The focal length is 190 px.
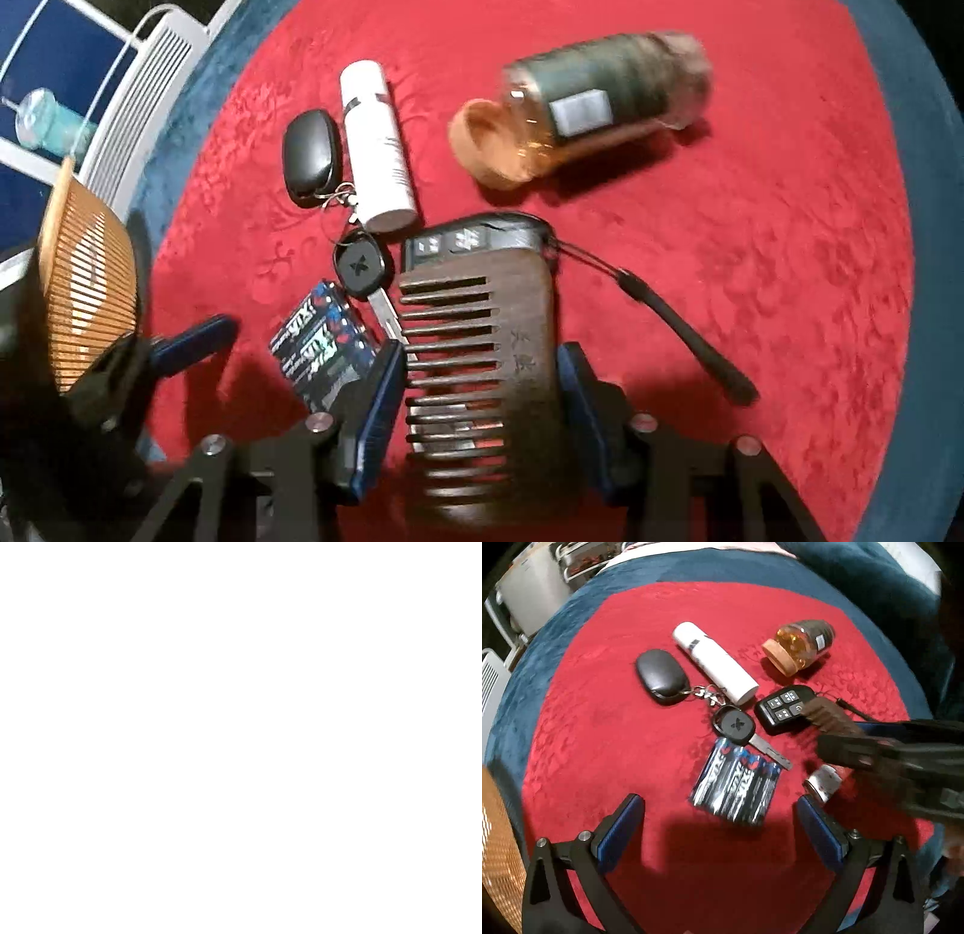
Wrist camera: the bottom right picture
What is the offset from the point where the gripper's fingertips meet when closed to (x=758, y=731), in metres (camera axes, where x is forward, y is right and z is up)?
(0.006, 0.028, 0.043)

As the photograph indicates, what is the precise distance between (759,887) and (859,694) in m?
0.215

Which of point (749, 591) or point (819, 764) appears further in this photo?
point (749, 591)

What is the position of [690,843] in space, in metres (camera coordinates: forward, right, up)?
(0.101, -0.019, -0.061)

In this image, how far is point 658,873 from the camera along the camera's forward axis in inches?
3.52

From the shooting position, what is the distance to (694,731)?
12.9cm

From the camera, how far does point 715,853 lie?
0.101 m

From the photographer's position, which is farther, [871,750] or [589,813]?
[589,813]

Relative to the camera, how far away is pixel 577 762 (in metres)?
0.103

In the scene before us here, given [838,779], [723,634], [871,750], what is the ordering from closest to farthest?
[871,750], [838,779], [723,634]

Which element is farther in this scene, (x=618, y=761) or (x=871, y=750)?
(x=618, y=761)

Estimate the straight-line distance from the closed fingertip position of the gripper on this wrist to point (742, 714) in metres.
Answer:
0.058

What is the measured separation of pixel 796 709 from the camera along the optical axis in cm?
13.6

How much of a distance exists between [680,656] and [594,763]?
0.375ft

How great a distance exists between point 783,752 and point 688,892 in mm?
118

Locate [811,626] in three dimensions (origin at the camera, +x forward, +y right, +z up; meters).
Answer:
(0.132, 0.082, 0.109)

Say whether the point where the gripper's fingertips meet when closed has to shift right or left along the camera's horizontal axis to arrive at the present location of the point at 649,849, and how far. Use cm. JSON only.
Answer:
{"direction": "left", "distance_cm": 4.5}

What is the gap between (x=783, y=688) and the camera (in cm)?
14.5

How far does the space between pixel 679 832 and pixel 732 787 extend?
0.044 m

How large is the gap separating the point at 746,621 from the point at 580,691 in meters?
0.190

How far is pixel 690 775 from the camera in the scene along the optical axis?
0.117m

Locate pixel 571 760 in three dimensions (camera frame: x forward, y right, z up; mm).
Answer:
(103, -112, -12)

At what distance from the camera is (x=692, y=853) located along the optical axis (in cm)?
9.9

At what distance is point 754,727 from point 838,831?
89 mm

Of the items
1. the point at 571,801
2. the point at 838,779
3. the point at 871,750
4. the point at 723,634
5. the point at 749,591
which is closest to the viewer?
the point at 871,750

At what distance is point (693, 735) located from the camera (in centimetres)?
12.8

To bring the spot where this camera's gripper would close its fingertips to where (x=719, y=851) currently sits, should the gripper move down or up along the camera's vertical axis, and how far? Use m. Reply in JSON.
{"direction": "down", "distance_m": 0.033}
